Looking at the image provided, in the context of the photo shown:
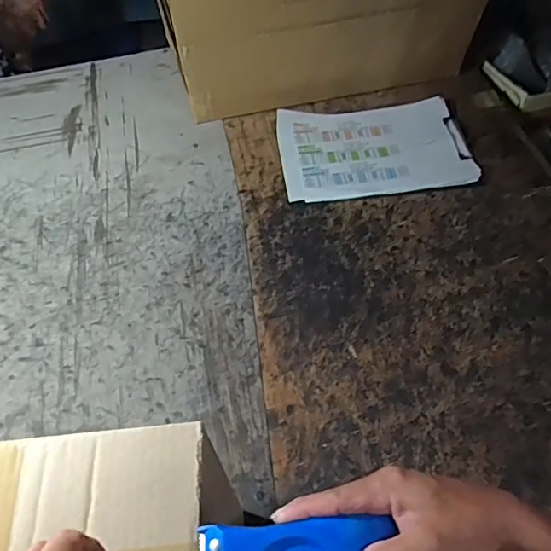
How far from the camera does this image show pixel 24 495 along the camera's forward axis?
379 millimetres

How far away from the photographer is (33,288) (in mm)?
814

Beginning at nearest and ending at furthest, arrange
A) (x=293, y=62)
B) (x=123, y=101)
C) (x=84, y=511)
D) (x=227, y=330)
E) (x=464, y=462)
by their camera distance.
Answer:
(x=84, y=511) → (x=464, y=462) → (x=227, y=330) → (x=293, y=62) → (x=123, y=101)

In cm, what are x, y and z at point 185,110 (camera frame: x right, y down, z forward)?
(-17.5, -32.1, 102.8)

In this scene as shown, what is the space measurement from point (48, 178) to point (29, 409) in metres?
0.440

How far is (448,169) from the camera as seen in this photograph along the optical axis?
0.880 meters

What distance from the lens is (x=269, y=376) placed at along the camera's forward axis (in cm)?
70.7

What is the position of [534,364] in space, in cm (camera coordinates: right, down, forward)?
(33.1, 11.4, 67.7)

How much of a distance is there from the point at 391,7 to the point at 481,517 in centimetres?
77.9

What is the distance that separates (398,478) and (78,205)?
2.429 ft

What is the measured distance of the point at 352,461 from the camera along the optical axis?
634 millimetres

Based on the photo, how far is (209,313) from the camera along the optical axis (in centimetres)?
76.9

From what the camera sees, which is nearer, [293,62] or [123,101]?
[293,62]

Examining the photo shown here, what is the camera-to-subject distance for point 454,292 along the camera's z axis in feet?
2.486

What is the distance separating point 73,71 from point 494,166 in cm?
85.3

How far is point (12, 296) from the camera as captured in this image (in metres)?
0.808

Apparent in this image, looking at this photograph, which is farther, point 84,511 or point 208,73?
point 208,73

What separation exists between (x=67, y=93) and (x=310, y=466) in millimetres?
871

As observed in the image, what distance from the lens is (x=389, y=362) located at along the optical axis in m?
0.705

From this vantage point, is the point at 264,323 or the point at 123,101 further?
the point at 123,101

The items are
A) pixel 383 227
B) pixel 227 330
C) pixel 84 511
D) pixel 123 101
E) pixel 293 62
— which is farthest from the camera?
pixel 123 101

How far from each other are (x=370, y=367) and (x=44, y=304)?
19.27 inches

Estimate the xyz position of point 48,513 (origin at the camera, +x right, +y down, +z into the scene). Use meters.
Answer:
(-0.160, 0.168, 0.372)
